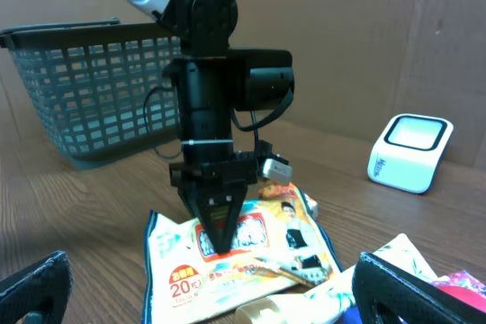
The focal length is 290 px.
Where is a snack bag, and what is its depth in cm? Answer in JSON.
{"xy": [202, 283], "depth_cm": 29.4}
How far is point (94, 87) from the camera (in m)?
0.55
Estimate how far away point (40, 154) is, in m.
0.73
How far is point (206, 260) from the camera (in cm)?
30.4
